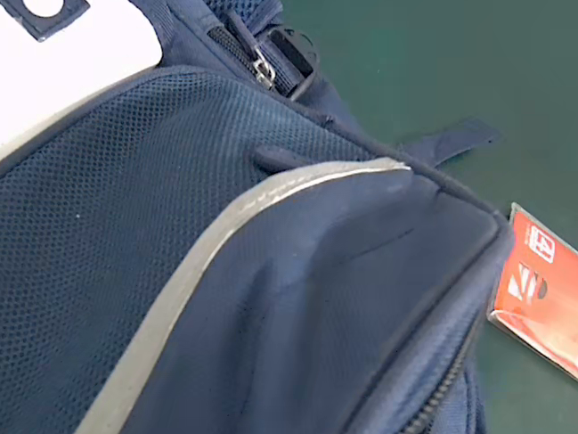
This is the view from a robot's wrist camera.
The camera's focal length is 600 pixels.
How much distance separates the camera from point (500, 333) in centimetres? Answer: 39.3
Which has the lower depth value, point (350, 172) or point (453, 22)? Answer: point (350, 172)
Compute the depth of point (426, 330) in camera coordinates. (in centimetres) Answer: 12.5
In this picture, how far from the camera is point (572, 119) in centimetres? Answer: 49.2
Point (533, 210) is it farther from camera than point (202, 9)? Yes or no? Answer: yes
